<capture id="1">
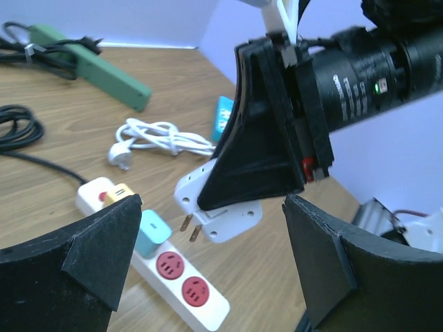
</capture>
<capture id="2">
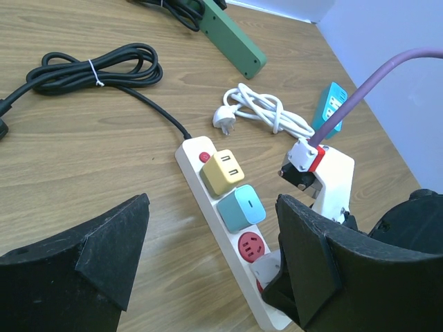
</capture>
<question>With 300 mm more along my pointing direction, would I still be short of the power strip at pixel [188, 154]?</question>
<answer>Nope</answer>
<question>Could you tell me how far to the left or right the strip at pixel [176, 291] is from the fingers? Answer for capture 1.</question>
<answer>Left 50 mm</answer>
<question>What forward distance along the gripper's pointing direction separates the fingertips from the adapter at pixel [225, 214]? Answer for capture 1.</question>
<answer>29 mm</answer>
